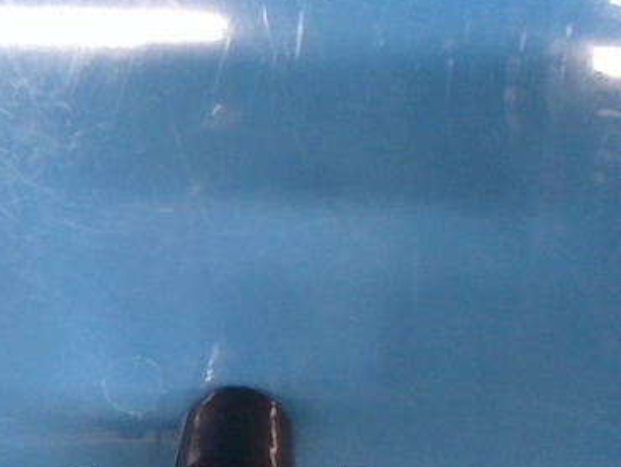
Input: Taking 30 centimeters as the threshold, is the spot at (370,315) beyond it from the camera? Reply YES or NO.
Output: NO.
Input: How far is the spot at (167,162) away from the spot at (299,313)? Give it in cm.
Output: 4.8 centimeters.
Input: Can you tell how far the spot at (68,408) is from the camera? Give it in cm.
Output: 16.4 centimeters.
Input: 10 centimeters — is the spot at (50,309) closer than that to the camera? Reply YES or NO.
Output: NO.
